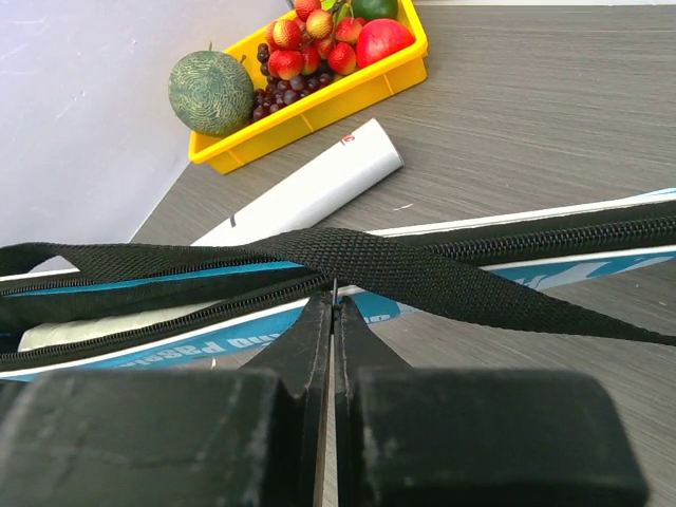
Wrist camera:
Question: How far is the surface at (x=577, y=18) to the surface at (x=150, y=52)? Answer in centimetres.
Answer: 62.8 cm.

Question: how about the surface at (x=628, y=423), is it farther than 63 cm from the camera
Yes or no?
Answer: No.

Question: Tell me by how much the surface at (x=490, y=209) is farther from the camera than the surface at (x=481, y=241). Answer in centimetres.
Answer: 28.0 cm.

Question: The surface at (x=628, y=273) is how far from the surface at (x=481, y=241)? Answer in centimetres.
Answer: 27.5 cm.

